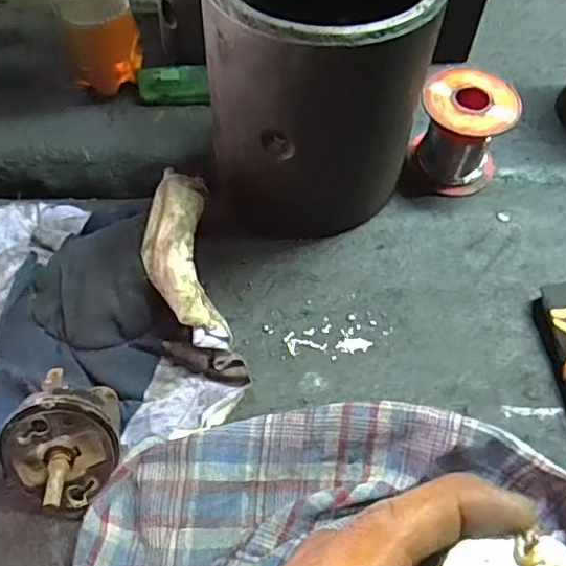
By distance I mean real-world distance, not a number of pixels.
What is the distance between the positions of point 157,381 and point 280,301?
0.256ft

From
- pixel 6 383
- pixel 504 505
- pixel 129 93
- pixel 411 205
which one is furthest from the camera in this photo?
pixel 129 93

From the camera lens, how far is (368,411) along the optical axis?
26.5 cm

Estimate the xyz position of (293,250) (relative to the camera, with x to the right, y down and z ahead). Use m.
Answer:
(0.006, -0.019, 0.344)

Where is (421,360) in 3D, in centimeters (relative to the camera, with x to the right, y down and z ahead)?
(7.0, 3.9, 31.1)

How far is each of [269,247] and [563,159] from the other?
0.664 feet

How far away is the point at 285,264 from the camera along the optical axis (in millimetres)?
339

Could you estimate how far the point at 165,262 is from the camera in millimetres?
288

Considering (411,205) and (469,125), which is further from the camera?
(411,205)

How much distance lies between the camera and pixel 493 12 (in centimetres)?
48.1

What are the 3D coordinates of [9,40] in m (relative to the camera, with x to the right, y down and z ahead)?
(-0.201, -0.178, 0.436)

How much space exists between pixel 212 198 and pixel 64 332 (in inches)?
4.65

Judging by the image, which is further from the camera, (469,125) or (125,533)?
(469,125)

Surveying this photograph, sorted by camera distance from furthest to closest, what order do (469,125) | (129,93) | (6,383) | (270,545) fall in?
(129,93)
(469,125)
(6,383)
(270,545)

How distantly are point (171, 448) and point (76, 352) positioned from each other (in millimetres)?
72

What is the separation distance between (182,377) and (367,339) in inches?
3.82

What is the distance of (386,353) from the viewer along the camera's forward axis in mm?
314

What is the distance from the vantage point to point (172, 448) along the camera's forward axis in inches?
10.54

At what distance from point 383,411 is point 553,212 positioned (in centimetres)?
18.1

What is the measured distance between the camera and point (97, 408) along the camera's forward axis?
9.83 inches

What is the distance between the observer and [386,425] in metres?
0.262

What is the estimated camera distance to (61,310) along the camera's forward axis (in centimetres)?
30.3

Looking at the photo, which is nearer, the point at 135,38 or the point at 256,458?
the point at 256,458
